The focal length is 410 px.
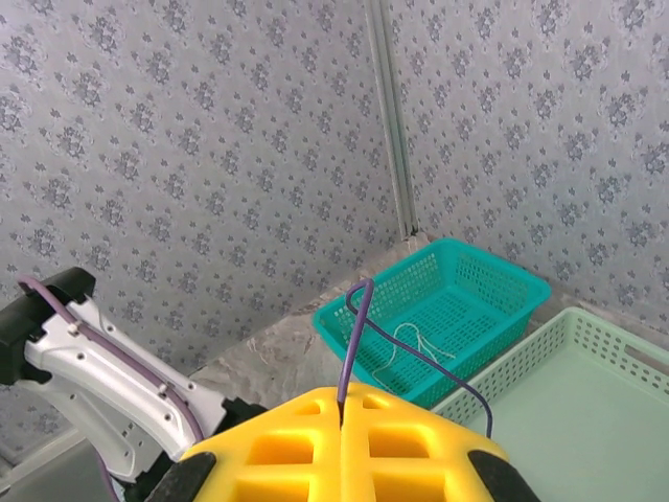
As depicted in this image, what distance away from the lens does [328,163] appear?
0.937 m

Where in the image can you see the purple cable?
[354,334]

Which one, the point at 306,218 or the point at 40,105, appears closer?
the point at 40,105

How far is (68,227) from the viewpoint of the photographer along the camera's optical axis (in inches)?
27.02

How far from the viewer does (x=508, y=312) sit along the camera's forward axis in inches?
30.04

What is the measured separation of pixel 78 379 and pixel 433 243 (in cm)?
66.6

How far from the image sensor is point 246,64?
759 mm

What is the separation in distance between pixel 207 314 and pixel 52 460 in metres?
0.376

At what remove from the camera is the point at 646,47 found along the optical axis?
53.3 cm

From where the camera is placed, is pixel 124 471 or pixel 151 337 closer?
pixel 124 471

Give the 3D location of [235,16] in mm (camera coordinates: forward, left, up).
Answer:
(721, 179, 419)

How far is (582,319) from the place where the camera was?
2.118 feet

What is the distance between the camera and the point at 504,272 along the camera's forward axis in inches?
29.29

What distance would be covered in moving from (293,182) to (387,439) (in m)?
0.856

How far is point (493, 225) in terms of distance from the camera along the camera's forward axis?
0.902 m

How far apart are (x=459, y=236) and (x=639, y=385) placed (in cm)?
49.8

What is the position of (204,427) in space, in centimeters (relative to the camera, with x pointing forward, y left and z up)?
(37.0, 12.0, -16.0)

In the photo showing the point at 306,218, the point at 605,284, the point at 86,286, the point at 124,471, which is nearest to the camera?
the point at 86,286
